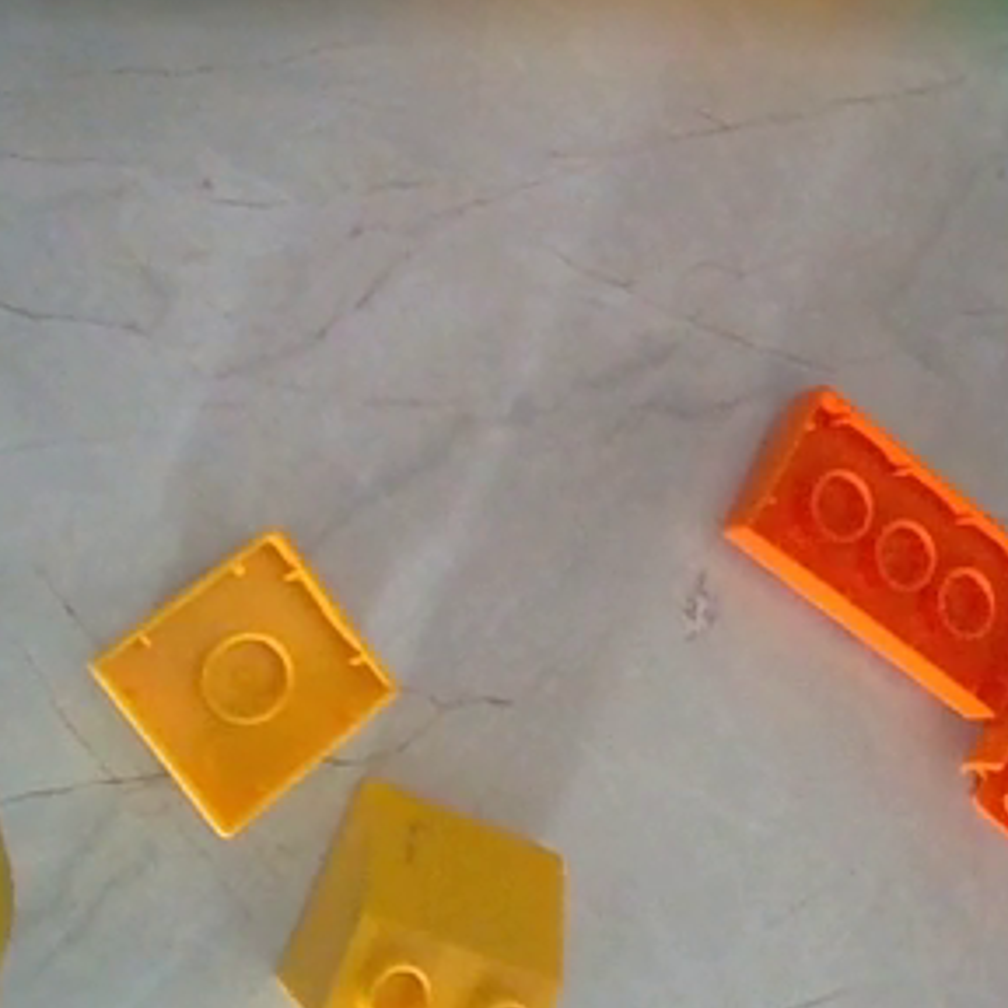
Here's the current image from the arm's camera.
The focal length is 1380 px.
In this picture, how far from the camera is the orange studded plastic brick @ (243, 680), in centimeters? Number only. 19.8
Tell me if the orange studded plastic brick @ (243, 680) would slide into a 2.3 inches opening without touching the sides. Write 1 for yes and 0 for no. 1
